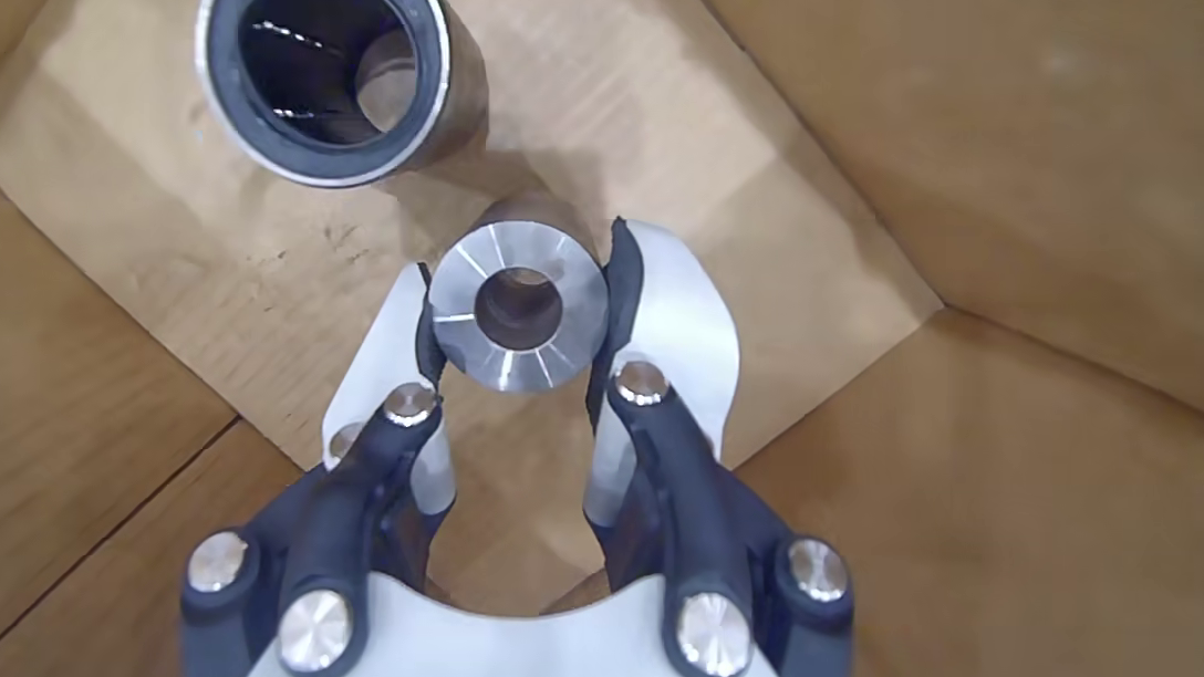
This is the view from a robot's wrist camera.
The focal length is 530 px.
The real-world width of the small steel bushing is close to thirty-six millimetres.
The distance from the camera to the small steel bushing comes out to one hundred five millimetres.
